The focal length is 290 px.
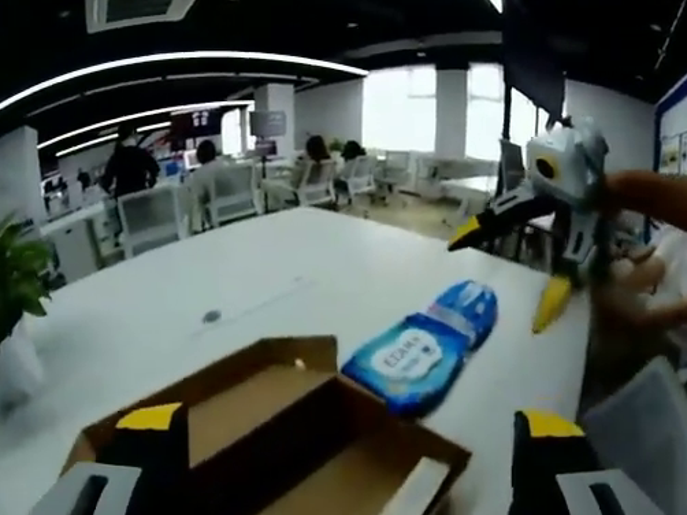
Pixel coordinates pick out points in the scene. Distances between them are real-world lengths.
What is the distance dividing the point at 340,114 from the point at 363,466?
604.6 cm

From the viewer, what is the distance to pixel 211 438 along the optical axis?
206mm

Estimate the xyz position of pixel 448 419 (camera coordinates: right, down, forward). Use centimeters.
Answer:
(12.9, 19.9, 30.0)

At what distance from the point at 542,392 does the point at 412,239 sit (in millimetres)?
637

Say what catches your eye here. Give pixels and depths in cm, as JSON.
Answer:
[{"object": "white table", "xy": [256, 281], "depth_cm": 64.9}]

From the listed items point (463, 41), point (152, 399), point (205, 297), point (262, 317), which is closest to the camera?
point (152, 399)

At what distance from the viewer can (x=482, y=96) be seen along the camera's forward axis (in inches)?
143.93

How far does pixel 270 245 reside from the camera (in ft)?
2.829

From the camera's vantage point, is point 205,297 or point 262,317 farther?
point 205,297

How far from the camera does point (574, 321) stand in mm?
459

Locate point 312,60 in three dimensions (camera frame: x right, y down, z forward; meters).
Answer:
(-0.521, -3.214, 3.916)

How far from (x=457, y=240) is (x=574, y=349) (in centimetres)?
35.3

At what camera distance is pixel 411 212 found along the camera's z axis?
12.937ft

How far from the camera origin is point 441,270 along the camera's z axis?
0.691 metres

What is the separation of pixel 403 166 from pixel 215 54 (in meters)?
3.352

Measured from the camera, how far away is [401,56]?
413.7cm

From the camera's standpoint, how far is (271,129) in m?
3.346

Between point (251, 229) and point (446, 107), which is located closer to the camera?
point (251, 229)
